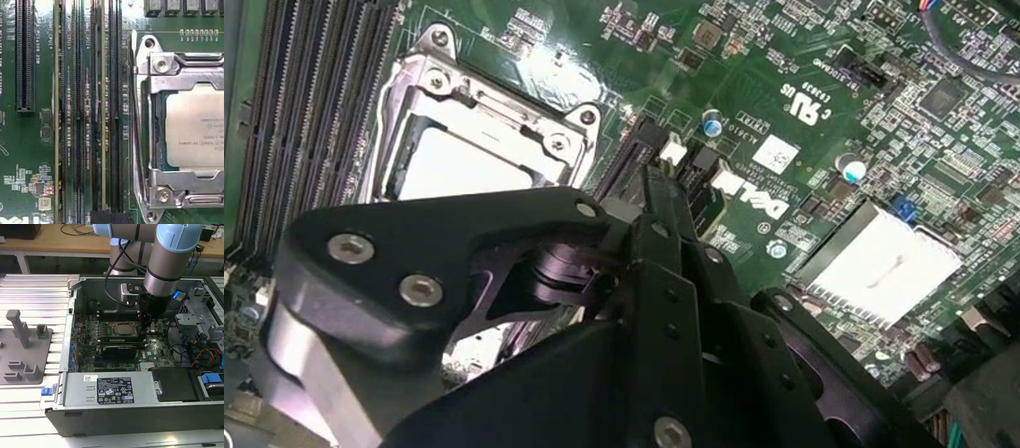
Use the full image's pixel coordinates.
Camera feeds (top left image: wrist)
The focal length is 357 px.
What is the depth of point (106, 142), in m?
0.190
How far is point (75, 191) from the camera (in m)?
0.188
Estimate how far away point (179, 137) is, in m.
0.187
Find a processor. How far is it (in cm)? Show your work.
Pixel: (205, 131)
Edge pixels: (206, 84), (206, 173)
Size in the image = 173 - 84 = 89 px
True size ≈ 4.7 cm
Depth = focal length × true size / size in the image = 357 × 4.7 / 89 = 18.9 cm
